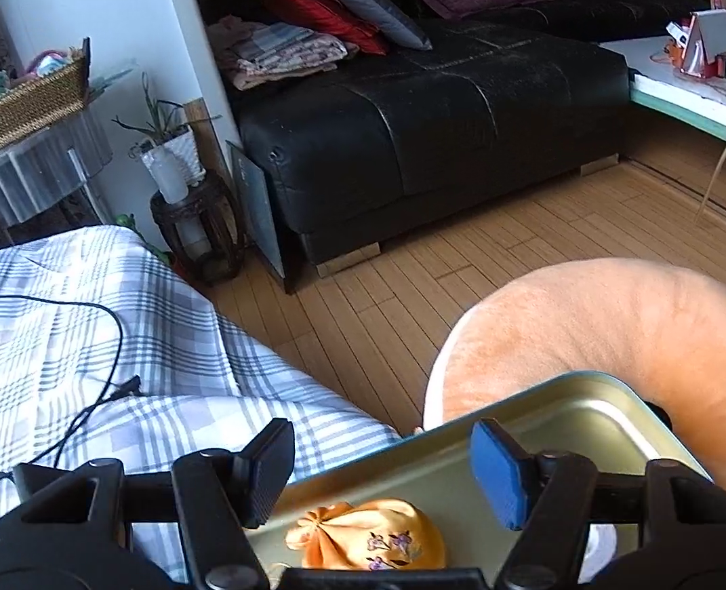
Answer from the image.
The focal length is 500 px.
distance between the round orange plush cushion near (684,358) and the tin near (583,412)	108 mm
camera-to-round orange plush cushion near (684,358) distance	339 mm
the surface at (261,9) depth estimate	1572 mm
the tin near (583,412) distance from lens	319 mm
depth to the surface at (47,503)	70 mm
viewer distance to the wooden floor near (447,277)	1088 mm
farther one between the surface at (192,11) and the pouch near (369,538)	The surface at (192,11)
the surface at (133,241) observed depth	689 mm
